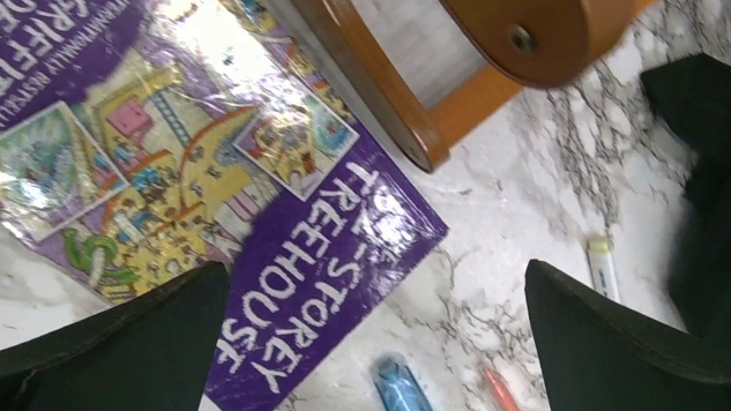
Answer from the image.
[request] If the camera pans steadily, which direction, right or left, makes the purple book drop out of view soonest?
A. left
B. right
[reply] B
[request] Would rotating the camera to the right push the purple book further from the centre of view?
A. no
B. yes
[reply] B
